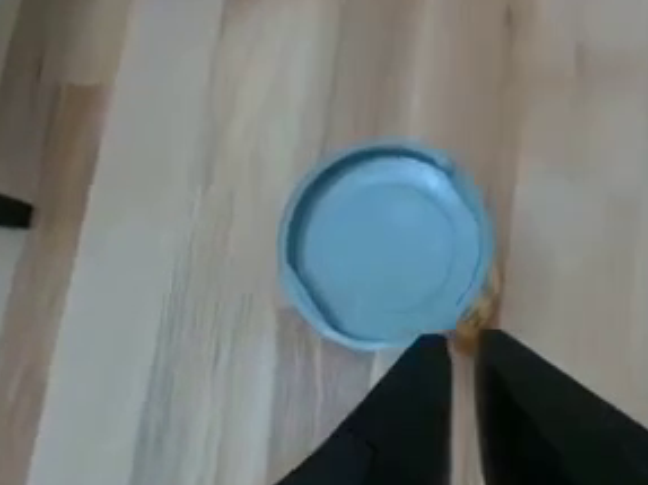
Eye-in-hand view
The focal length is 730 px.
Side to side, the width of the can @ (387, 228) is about 6.5 centimetres.
